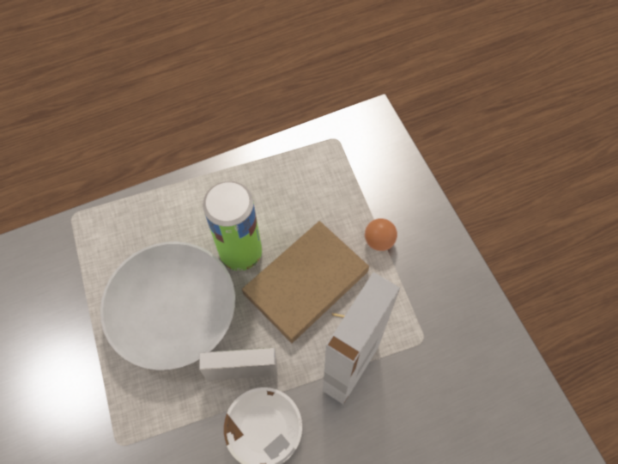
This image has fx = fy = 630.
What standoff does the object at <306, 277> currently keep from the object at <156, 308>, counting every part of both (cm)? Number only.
1.4
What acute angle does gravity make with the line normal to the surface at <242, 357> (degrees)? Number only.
0
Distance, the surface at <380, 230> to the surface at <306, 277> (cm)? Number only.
10.3
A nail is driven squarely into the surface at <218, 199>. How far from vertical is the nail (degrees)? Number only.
0
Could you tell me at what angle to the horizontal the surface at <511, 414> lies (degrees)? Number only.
0
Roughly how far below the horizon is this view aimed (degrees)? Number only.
65
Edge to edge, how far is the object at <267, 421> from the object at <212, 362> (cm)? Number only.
1.6
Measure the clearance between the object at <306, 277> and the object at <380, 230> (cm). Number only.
2.0
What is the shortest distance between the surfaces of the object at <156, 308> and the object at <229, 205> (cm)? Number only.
0.5
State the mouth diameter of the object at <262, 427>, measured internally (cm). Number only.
7.7
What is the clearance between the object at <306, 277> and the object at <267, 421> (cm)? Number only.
5.8
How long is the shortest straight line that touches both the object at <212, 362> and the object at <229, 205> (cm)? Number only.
11.0
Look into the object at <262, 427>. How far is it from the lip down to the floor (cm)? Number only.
1.7
